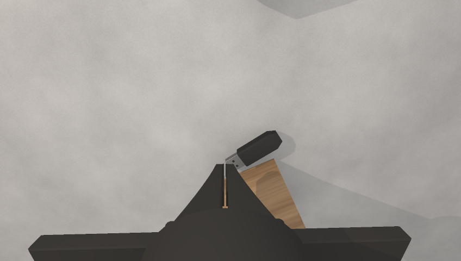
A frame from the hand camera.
In the hand cam, gripper up or down to aim squarely at point column 316, row 84? up
Which direction and how far sideways to align the fingertips with the plug, in centimetres? No need to be exact. Count right as positive. 2
In the left-right direction, how far is point column 325, row 203 from the fingers, in centimetres? No need to be exact. Count right as positive. 10
What planar nudge makes the fingers point straight at point column 438, row 20, in centimetres? No need to be exact. Use signs: + is right and down. [14, -9]
Find the gripper-frame vertical offset from the pointing axis to point column 325, row 203. Answer in centimetres. No need to be exact. Count down as positive. 6
Ignoring left-right and up-down, how far ahead of the fingers along the approach axis is point column 438, row 20, in centimetres? No need to be exact. 3
Sideways adjustment for point column 316, row 84, in centimetres? No need to be exact. Use signs: + is right. 7
